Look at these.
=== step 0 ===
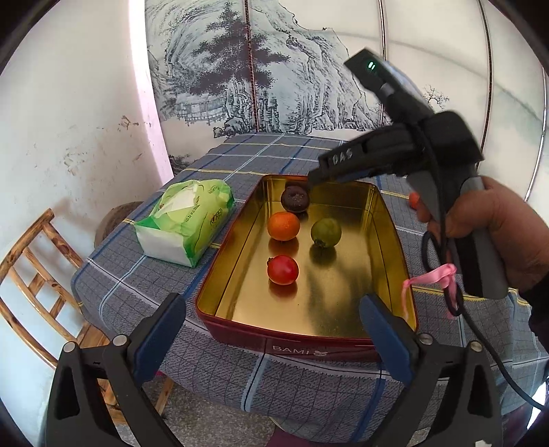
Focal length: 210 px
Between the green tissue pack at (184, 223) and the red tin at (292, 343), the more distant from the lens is the green tissue pack.
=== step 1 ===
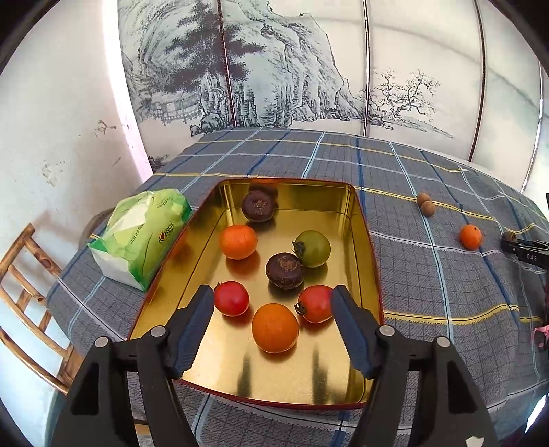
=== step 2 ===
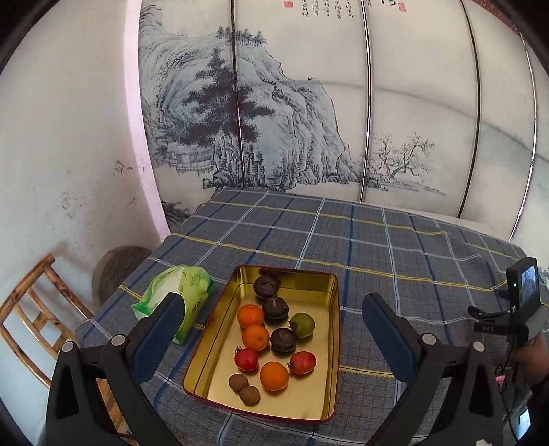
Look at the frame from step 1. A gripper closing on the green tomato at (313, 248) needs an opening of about 0.034 meters.
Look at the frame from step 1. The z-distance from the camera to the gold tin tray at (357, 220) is 0.215 meters.
